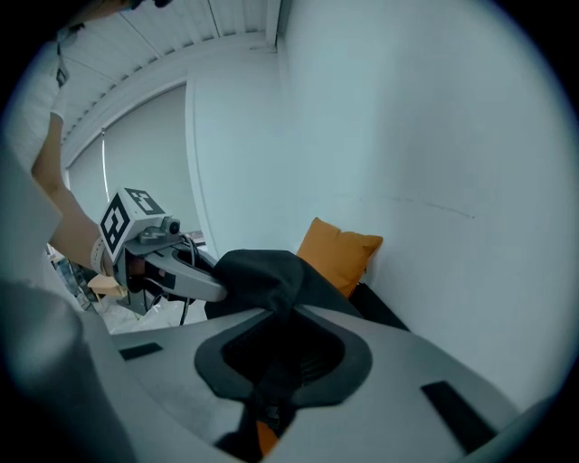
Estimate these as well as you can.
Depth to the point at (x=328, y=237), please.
478 millimetres
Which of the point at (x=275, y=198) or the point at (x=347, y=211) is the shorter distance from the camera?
the point at (x=347, y=211)
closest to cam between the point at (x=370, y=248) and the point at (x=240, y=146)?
the point at (x=370, y=248)
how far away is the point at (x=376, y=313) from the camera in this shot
321 millimetres
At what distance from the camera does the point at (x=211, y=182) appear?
1178 millimetres
